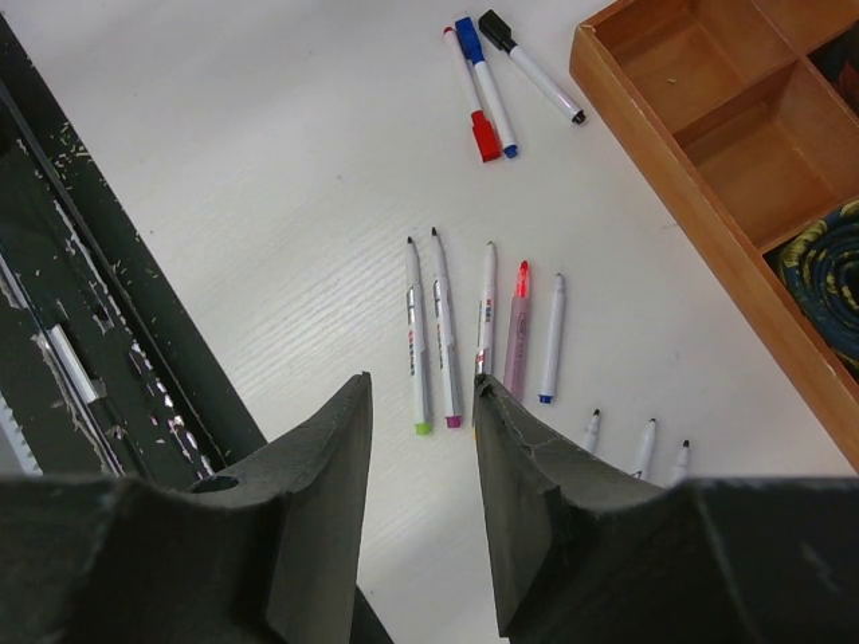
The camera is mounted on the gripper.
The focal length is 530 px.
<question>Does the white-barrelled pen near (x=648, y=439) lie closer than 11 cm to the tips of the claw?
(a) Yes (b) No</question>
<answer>b</answer>
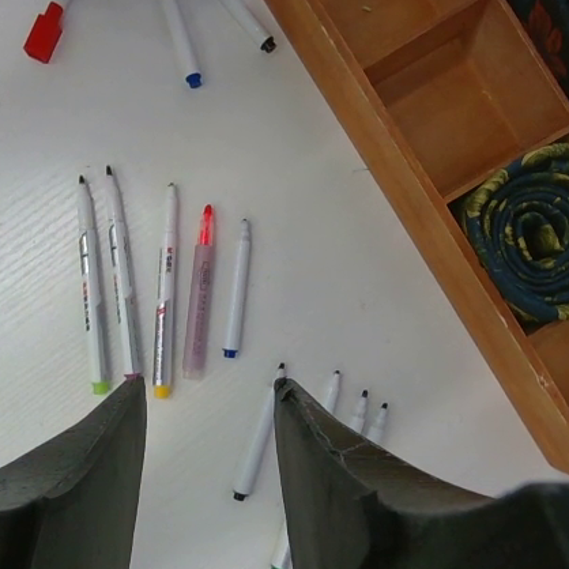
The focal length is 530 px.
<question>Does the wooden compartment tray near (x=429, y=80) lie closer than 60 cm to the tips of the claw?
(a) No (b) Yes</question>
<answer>b</answer>
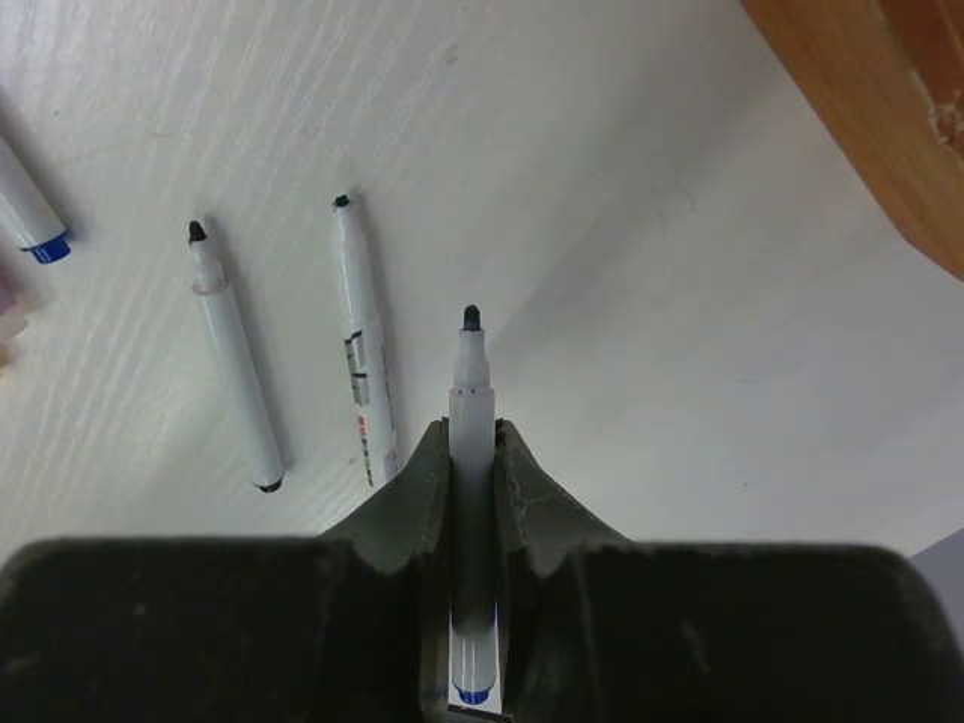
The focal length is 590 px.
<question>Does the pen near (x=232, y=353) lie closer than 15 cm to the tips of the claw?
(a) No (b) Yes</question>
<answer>b</answer>
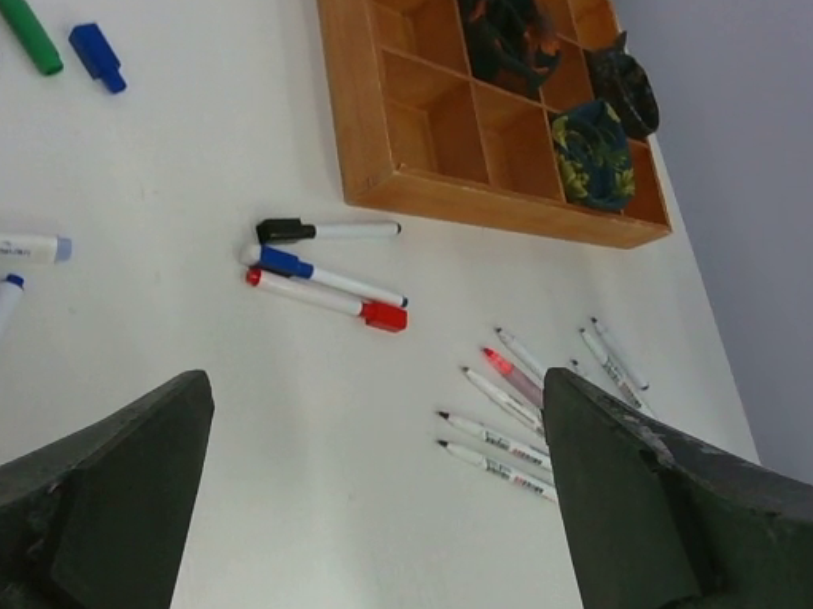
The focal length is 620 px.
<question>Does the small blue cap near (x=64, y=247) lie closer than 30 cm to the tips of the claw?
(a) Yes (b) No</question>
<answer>a</answer>
